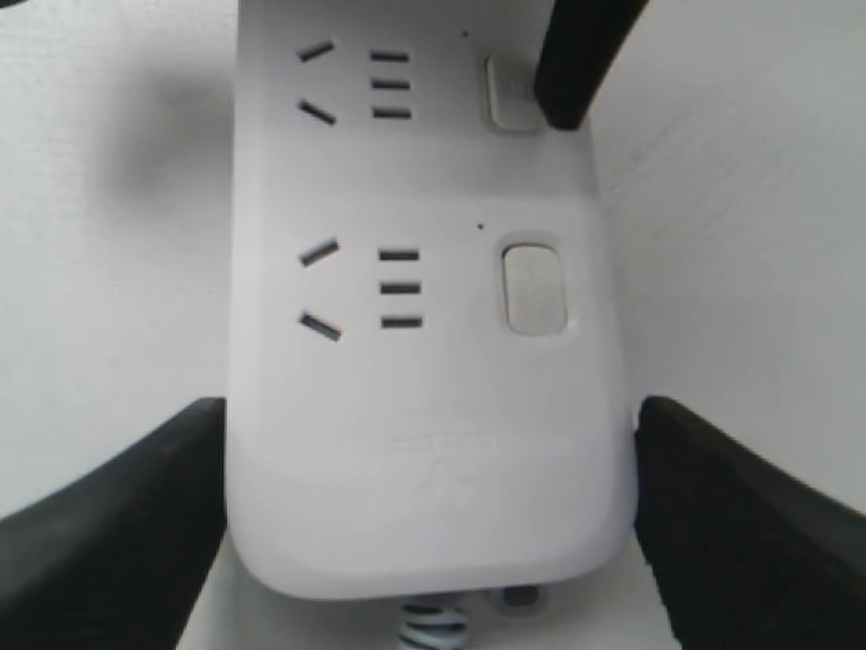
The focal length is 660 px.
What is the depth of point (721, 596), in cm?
9.2
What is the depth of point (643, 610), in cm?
13.8
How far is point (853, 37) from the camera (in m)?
0.190
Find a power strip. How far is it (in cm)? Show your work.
Location: (430, 420)
Edge pixels: (233, 299), (613, 299)
Apparent size = 613 - 233 = 380 px
Physical size ≈ 7.1 cm
Depth = focal length × physical size / apparent size = 660 × 7.1 / 380 = 12.3 cm
